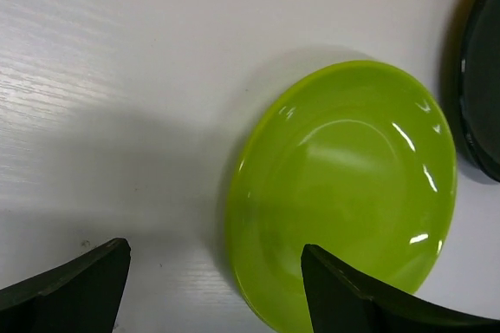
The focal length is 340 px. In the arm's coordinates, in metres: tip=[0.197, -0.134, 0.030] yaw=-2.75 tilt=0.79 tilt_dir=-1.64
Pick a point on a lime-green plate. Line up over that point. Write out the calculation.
Lime-green plate: at (345, 171)
Where the gripper would land: (198, 238)
Offset right in the picture ~ 0.084 m
Offset up in the picture ~ 0.031 m
Picture right, in the arm's axes = (cos(yaw), sin(yaw)) = (cos(-2.75), sin(-2.75)) = (-0.924, -0.382)
Picture up, in the arm's axes = (-sin(yaw), cos(yaw)) = (0.382, -0.924)
Move = offset right * picture right + offset up * picture up = 0.084 * (-0.924, -0.382) + 0.031 * (0.382, -0.924) = (-0.066, -0.061) m
Target = tip + move = (0.197, -0.134) + (-0.066, -0.061) = (0.131, -0.195) m
Length of the move = sqrt((-0.066)**2 + (-0.061)**2) = 0.090 m
Lined up before the move (within 0.02 m)? 0.090 >= 0.02, so no
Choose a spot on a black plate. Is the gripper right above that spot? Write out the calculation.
Black plate: at (482, 54)
Where the gripper would land: (198, 238)
Offset right in the picture ~ 0.181 m
Offset up in the picture ~ 0.101 m
Picture right, in the arm's axes = (cos(yaw), sin(yaw)) = (cos(-2.75), sin(-2.75)) = (-0.924, -0.382)
Picture up, in the arm's axes = (-sin(yaw), cos(yaw)) = (0.382, -0.924)
Move = offset right * picture right + offset up * picture up = 0.181 * (-0.924, -0.382) + 0.101 * (0.382, -0.924) = (-0.129, -0.162) m
Target = tip + move = (0.197, -0.134) + (-0.129, -0.162) = (0.068, -0.296) m
Length of the move = sqrt((-0.129)**2 + (-0.162)**2) = 0.207 m
Lined up (within 0.02 m)? 0.207 >= 0.02, so no
